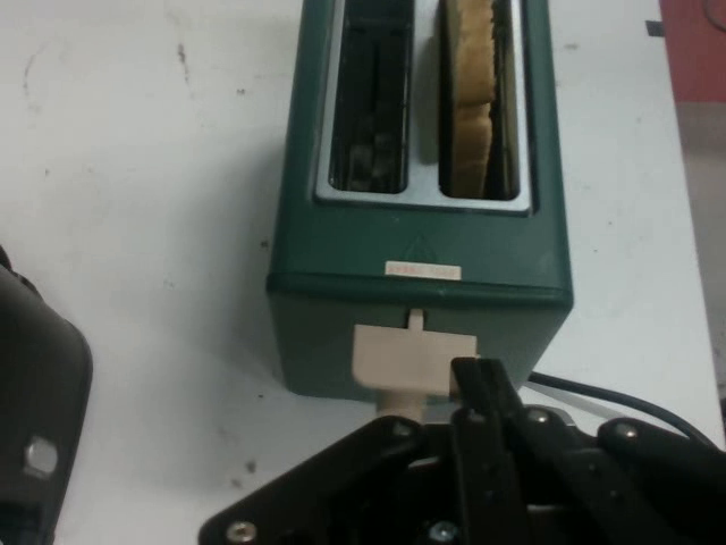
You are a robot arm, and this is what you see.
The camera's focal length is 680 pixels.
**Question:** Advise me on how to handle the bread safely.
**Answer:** Let it cool and pop up first, then lift it out gently without poking metal into the slot.

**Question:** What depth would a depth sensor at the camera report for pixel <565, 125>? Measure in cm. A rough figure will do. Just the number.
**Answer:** 51

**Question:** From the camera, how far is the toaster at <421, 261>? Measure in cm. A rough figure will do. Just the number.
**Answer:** 28

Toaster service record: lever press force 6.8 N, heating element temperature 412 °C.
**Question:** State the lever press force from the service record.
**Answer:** 6.8 N

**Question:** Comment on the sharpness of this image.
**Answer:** Slightly soft and grainy

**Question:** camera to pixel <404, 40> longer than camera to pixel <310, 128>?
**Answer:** Yep.

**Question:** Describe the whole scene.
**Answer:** A dark green two-slot appliance with a metal-rimmed top sits on a scuffed white surface, with bread in its right slot. Black gripper parts reach in from the bottom edge near a cream-coloured lever. Another dark object is partly visible at the left, and a black cable runs off to the right.

